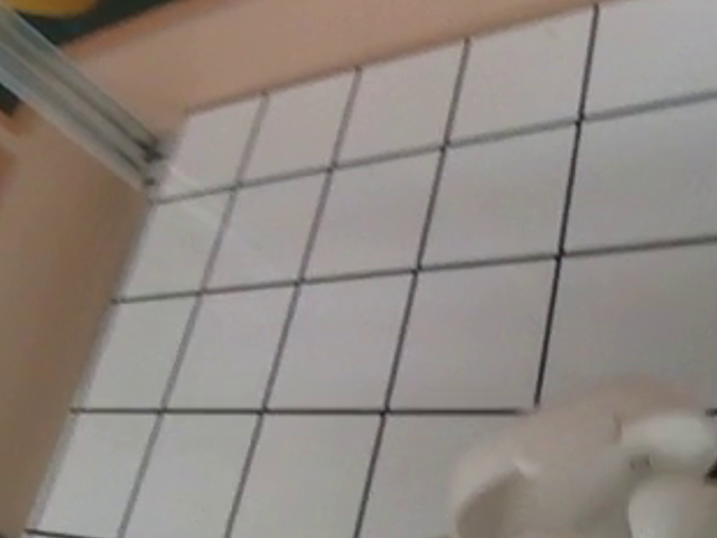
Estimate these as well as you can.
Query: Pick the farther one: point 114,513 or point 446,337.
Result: Point 114,513
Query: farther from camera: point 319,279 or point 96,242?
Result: Point 96,242
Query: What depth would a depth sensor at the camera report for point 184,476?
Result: About 628 millimeters
